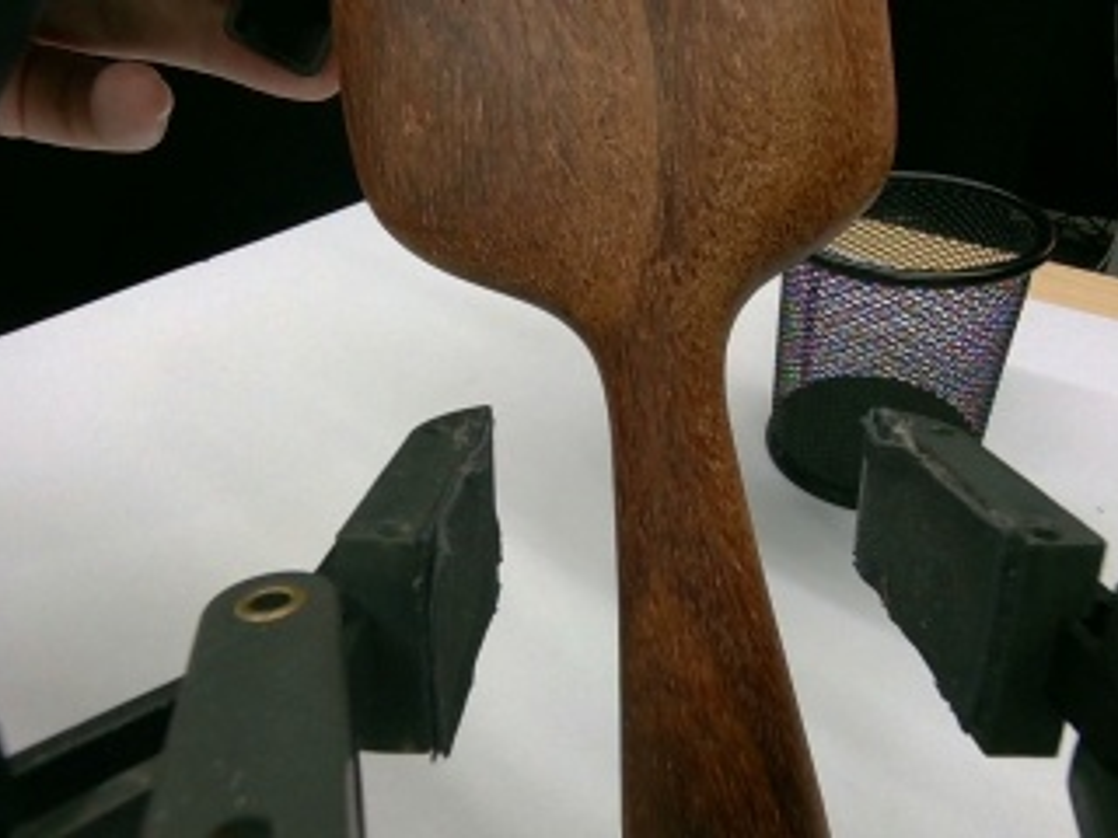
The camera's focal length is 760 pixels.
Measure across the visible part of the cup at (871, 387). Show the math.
True size ≈ 12.5 cm
Edges: (830, 501), (947, 180)
Apparent size = √((947 − 830)² + (501 − 180)²) = 342 px
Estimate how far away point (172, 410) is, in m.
0.36
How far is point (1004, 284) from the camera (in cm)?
22.7
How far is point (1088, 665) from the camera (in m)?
0.07
